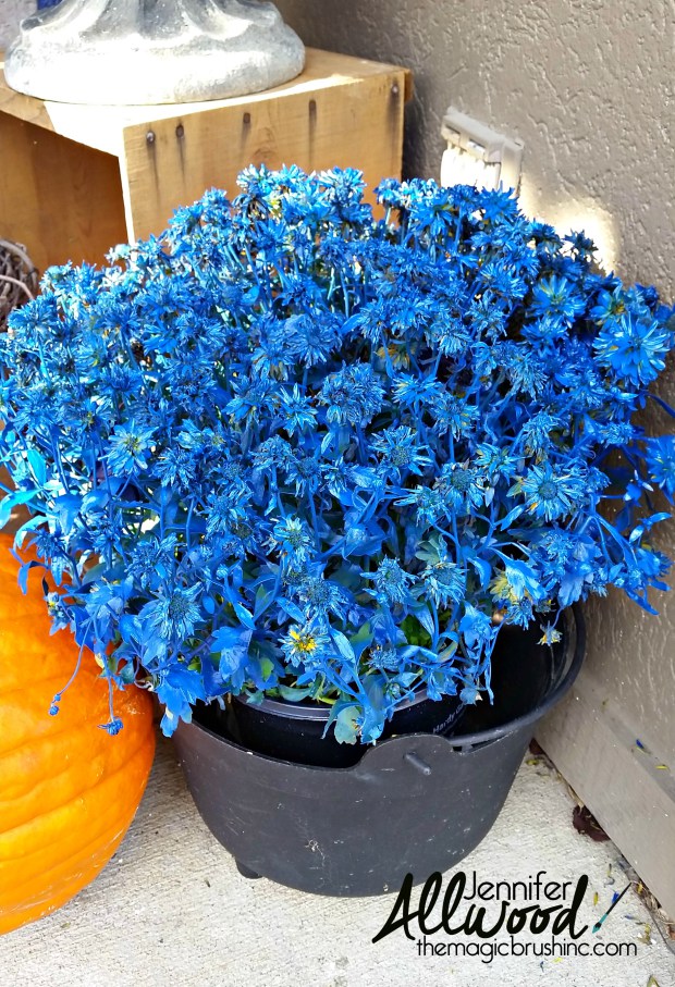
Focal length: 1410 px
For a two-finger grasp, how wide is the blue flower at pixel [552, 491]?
5.4 cm
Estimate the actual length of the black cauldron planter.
35.1 cm
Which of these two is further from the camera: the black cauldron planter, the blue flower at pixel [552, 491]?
the black cauldron planter
